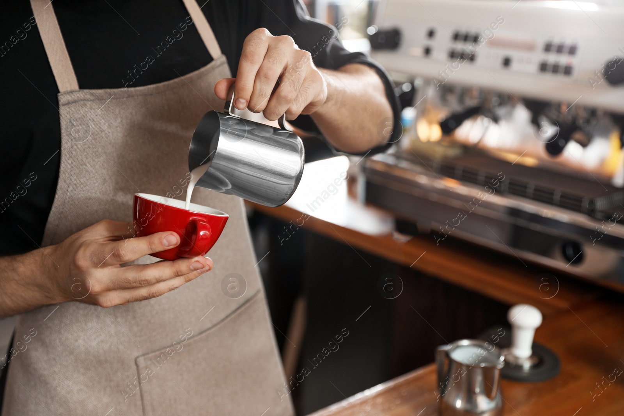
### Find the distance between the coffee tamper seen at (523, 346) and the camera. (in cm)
99.2 cm.

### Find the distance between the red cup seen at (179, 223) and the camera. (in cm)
76.6 cm.

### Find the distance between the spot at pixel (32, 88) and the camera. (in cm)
83.7 cm.

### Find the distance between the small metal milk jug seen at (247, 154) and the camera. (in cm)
77.8 cm.

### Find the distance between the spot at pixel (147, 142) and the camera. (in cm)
91.0 cm.

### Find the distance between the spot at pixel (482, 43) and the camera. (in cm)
132.0 cm.

